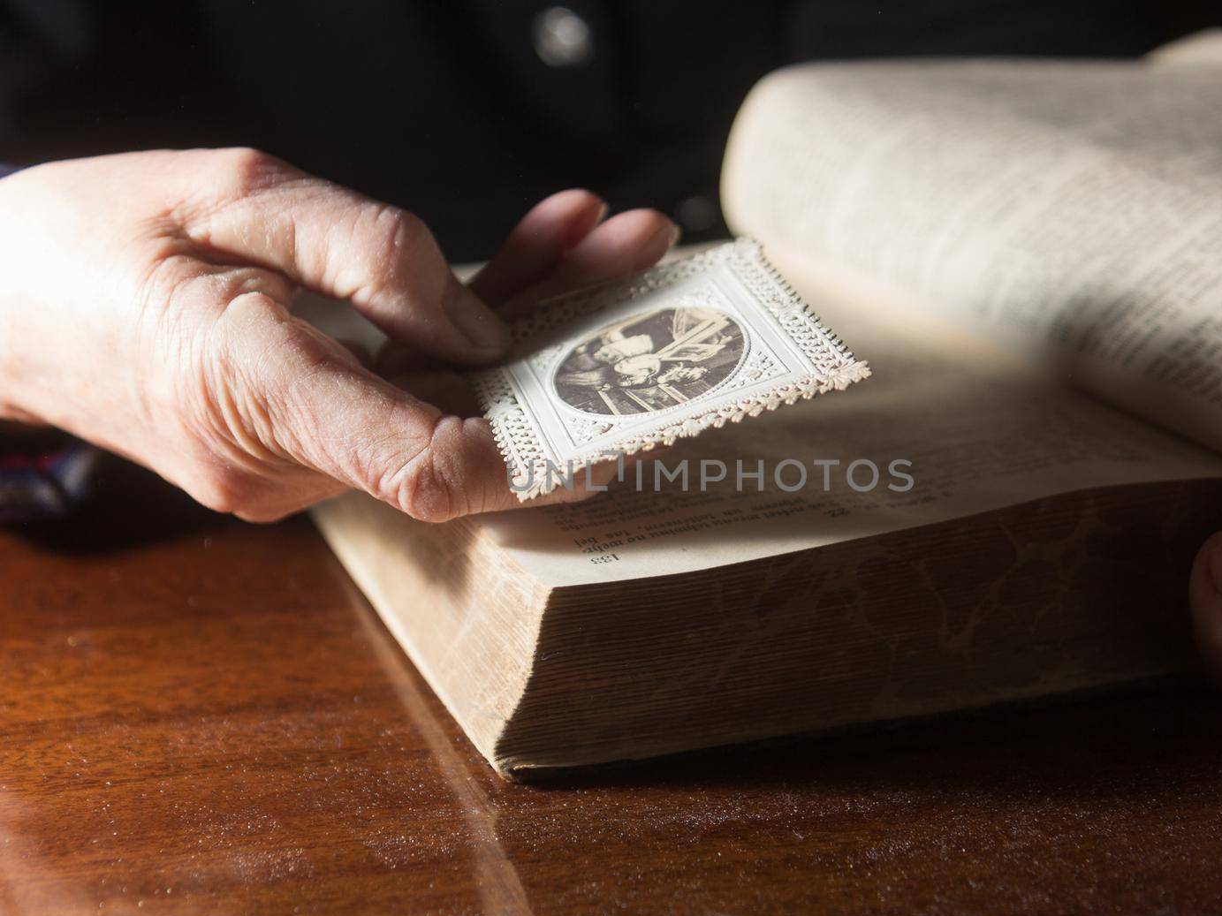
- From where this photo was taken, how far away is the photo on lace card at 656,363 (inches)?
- Maybe 12.1 inches.
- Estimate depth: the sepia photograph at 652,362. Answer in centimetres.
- Around 30.8 centimetres.
